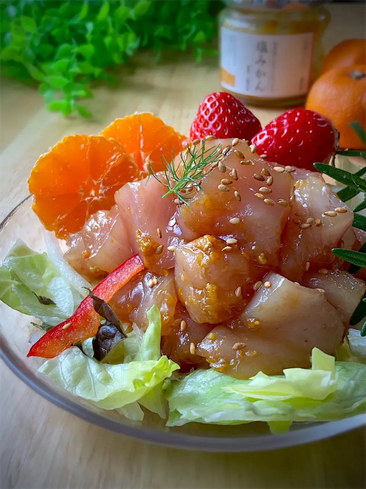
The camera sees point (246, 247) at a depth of 25 centimeters.
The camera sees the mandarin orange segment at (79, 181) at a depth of 30 centimeters.
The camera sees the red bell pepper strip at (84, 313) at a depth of 26 centimeters.
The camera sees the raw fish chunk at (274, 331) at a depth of 25 centimeters.
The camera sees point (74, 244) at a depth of 29 centimeters.
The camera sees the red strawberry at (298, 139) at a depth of 31 centimeters.
